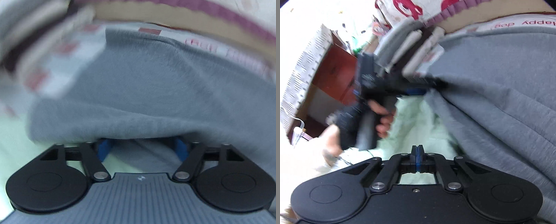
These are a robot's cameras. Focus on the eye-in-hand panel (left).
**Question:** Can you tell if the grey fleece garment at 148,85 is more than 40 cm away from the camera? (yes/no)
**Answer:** No

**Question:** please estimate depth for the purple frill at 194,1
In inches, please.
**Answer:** Approximately 11.4 in

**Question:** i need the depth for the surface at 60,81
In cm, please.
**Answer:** Approximately 28.5 cm

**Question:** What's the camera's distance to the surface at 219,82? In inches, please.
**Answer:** Approximately 10.0 in

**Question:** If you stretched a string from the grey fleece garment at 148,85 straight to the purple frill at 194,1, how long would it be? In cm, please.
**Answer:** Approximately 31.4 cm

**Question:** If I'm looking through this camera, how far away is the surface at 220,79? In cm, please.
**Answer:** Approximately 25.8 cm

